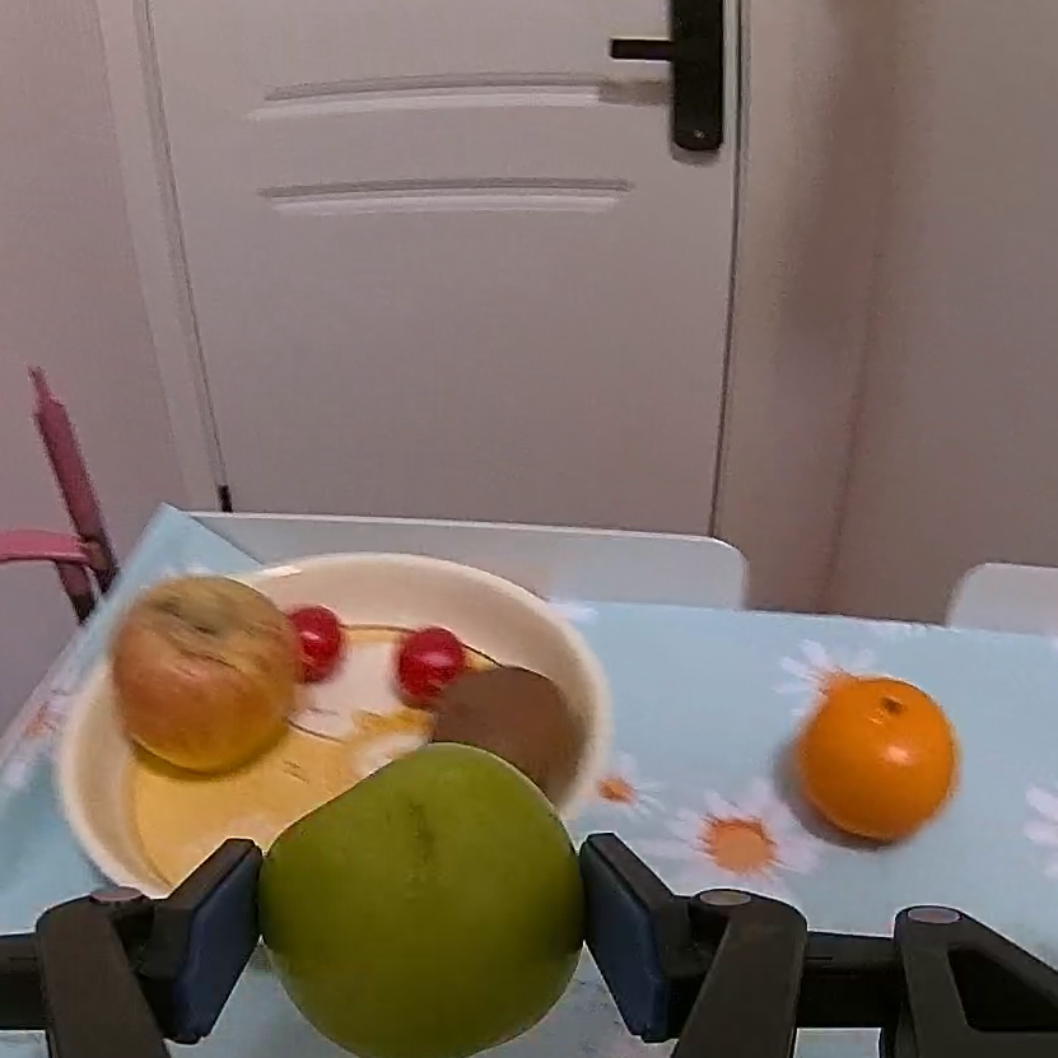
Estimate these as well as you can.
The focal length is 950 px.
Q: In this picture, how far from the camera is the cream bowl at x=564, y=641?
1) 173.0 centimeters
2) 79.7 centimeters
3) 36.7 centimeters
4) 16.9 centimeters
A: 3) 36.7 centimeters
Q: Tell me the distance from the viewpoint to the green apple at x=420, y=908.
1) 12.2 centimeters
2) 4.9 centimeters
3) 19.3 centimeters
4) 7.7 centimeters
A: 1) 12.2 centimeters
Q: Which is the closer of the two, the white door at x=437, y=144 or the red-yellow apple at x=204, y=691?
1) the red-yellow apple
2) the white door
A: 1) the red-yellow apple
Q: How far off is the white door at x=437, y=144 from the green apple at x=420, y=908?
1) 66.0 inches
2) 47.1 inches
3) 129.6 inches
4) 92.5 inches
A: 2) 47.1 inches
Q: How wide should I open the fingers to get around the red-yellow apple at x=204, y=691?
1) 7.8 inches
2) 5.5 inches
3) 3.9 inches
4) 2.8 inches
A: 4) 2.8 inches
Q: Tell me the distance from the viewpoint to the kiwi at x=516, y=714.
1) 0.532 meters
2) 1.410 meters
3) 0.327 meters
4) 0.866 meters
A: 3) 0.327 meters
